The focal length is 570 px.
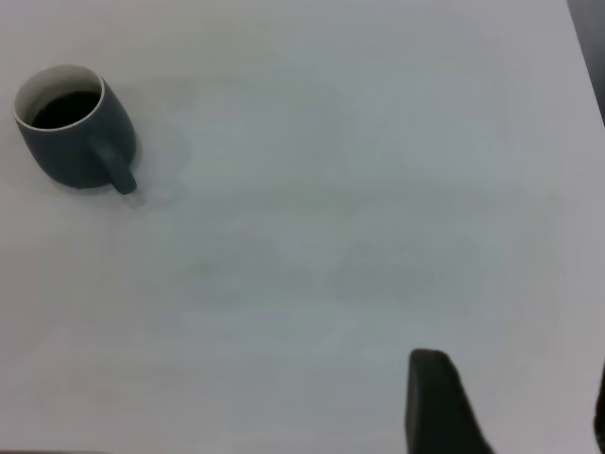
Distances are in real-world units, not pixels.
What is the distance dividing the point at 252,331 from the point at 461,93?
1.116 feet

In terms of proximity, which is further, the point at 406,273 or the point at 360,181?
the point at 360,181

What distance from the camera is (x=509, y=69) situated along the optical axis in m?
0.632

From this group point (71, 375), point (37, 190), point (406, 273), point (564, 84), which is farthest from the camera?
point (564, 84)

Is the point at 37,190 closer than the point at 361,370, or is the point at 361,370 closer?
the point at 361,370

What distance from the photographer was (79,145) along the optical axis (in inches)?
20.14

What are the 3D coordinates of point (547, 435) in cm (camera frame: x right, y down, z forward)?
(19.3, 15.7, 44.7)

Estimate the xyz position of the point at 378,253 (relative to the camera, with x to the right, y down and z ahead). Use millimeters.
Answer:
(74, 20, 523)

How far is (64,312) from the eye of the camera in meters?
0.497

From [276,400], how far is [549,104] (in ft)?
1.363

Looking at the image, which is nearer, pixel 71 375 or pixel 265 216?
pixel 71 375

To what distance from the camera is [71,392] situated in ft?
1.521

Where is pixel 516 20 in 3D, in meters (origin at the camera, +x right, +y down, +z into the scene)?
(0.253, -0.244, 0.669)

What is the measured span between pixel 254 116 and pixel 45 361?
30.6 cm

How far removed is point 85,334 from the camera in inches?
19.19

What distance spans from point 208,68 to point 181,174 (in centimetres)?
14.1

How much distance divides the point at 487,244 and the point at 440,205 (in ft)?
0.185

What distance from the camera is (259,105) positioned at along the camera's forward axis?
60.9cm

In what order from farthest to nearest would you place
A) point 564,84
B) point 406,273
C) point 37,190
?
point 564,84, point 37,190, point 406,273

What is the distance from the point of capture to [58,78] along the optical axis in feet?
1.774

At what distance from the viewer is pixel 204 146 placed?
1.911 ft

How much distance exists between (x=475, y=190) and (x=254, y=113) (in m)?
0.237

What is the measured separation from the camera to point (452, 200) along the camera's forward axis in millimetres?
551
